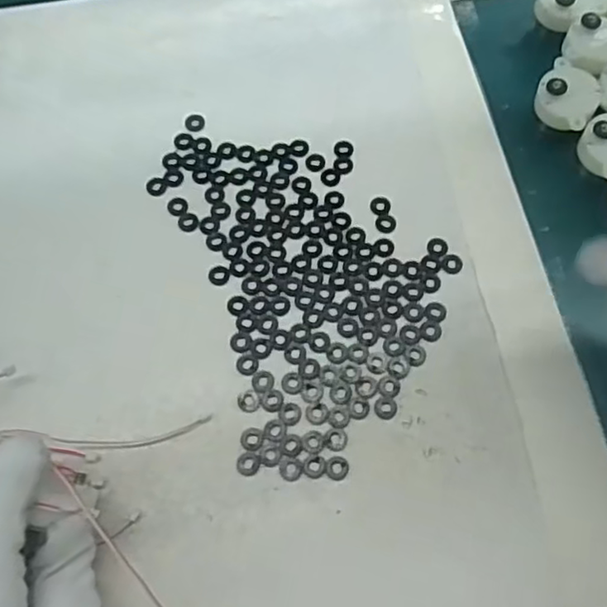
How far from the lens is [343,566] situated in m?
0.278

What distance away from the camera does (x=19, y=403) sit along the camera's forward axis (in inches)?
12.04

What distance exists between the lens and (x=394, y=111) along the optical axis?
0.357m

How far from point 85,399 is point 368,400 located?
0.439 feet

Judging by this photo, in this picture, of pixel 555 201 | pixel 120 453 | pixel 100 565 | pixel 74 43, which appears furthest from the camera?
pixel 74 43

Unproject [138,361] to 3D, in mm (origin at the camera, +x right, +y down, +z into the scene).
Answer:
(-79, 28, 316)

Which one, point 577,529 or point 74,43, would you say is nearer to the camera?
point 577,529

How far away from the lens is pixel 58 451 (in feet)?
0.960

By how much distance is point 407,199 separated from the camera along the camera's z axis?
1.109 feet

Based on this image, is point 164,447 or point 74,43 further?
point 74,43

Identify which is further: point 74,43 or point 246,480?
point 74,43

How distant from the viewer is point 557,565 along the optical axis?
272 millimetres

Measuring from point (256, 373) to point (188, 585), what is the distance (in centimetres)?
9.5

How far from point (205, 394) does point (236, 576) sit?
8.1 cm

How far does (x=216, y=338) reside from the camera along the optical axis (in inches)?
12.41

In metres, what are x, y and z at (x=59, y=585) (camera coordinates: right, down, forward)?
(-0.092, 0.107, 0.250)

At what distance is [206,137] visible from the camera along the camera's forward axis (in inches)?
14.08

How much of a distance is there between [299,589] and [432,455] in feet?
0.267

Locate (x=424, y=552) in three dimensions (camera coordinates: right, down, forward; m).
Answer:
(0.053, 0.109, 0.279)

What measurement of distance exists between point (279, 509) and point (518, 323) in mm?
144

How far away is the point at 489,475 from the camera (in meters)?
0.286

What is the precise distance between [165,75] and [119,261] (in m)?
0.116

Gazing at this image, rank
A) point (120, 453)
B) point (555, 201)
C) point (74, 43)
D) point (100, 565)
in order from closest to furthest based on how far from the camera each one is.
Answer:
point (100, 565), point (120, 453), point (555, 201), point (74, 43)
